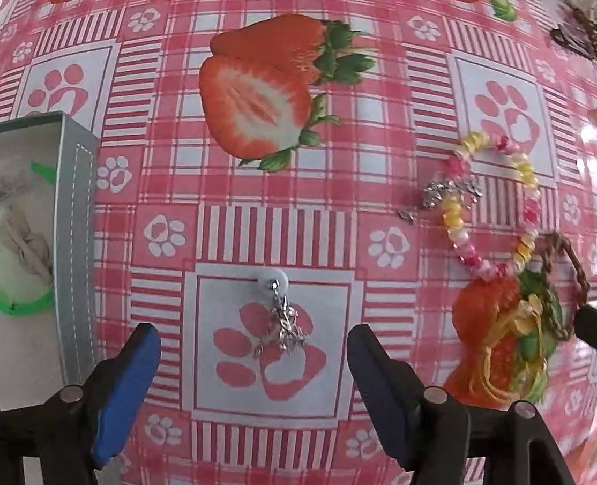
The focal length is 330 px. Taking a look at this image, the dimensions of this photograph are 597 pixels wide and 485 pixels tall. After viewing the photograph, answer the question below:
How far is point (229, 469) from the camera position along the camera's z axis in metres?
0.13

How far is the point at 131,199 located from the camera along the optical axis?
13.7cm

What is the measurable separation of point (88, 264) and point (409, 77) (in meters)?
0.18

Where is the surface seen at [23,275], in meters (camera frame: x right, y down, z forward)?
(-0.136, 0.017, 0.123)

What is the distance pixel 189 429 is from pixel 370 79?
7.46 inches

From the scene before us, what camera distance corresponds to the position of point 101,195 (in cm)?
13.7

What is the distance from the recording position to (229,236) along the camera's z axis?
0.14 metres

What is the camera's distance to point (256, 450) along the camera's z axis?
0.13 meters

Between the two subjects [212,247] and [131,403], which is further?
[212,247]

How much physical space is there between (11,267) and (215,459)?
14.4 centimetres

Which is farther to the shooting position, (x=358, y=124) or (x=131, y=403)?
(x=358, y=124)

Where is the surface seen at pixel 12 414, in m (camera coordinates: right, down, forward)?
(-0.072, 0.046, 0.052)

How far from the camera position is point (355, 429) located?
0.14m

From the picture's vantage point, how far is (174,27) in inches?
5.60

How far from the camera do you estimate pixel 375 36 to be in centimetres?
14.7

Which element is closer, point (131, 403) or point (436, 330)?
point (131, 403)

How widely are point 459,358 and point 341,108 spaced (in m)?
0.13

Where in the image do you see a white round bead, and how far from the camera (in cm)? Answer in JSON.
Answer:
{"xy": [271, 279], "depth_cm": 13.8}
